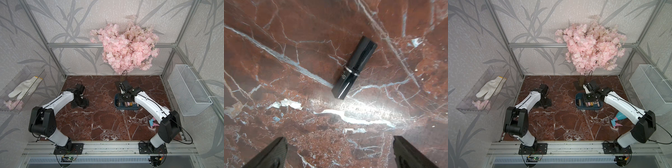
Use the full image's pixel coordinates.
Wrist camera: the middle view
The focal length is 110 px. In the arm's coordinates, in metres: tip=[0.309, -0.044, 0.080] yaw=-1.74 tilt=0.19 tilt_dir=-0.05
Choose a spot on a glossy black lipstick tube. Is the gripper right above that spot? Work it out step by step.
Glossy black lipstick tube: pixel (354, 68)
Spot straight below the gripper: (340, 102)
Offset right in the image ≈ 0.016 m
Offset up in the image ≈ 0.053 m
Image right, in the arm's axes = (cos(yaw), sin(yaw)) = (cos(-1.74), sin(-1.74)) = (-0.168, -0.986)
Image up, in the arm's axes = (-sin(yaw), cos(yaw)) = (0.986, -0.168)
Move = offset right × image right + offset up × image up = 0.016 × (-0.168, -0.986) + 0.053 × (0.986, -0.168) = (0.050, -0.025) m
New position = tip + move = (0.309, -0.044) + (0.050, -0.025) = (0.359, -0.069) m
Length of the move = √(0.050² + (-0.025)²) = 0.056 m
Lined up (within 0.02 m)? 0.056 ≥ 0.02, so no
